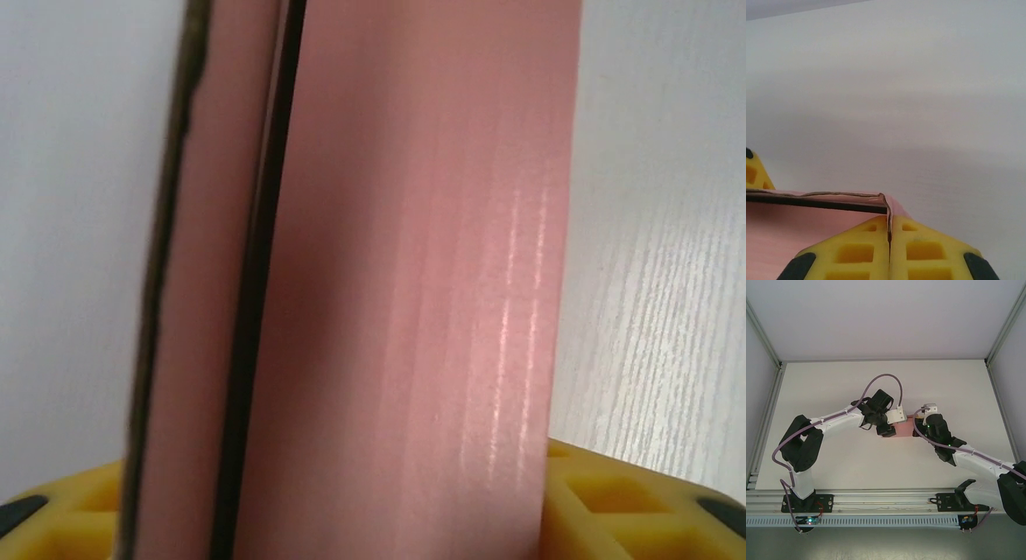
How far sideways must you move the gripper to be aligned with the plain pink thin-card paper box seen at (408, 291)? Tell me briefly.
That's 4 millimetres right.
Guess how far the plain pink thin-card paper box seen at (408, 291) is from the lens. Tell me briefly.
It's roughly 68 millimetres from the lens.
In the wrist image, what vertical offset does the plain pink thin-card paper box seen at (408, 291) have from the end effector's pointing axis? Tell me briefly.
Estimate: 40 millimetres up.
